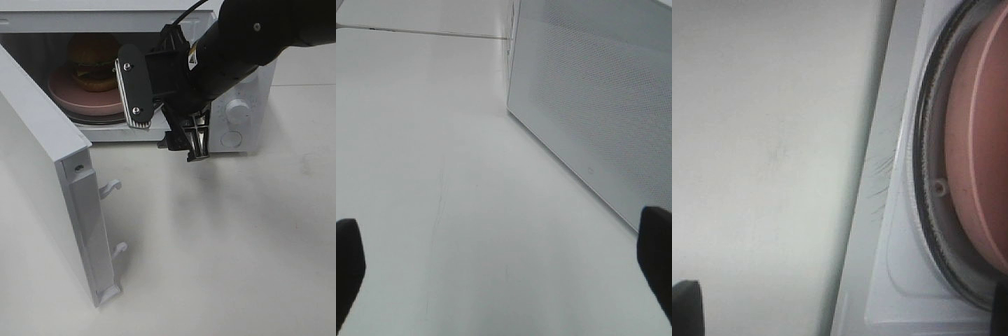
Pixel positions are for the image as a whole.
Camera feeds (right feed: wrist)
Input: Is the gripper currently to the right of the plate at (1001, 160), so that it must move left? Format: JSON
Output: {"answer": false}
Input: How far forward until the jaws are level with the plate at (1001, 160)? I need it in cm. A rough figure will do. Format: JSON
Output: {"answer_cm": 20}
